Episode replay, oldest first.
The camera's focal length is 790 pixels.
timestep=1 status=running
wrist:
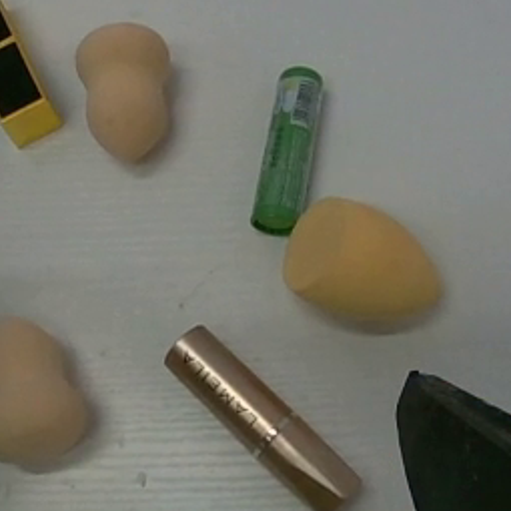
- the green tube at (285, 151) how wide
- 2.0 cm
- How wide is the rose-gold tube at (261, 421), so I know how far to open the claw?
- 2.0 cm
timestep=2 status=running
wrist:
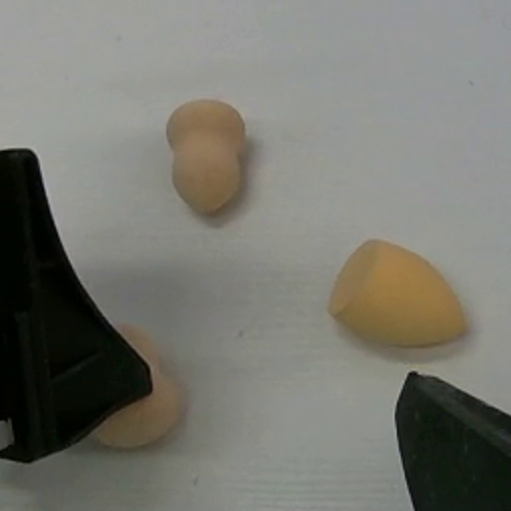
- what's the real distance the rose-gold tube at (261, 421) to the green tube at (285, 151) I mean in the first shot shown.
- 10.4 cm
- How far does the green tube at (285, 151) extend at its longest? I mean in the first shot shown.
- 6.7 cm
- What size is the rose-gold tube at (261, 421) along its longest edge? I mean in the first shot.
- 7.9 cm
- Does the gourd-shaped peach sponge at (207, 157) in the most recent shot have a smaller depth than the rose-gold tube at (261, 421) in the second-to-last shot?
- No
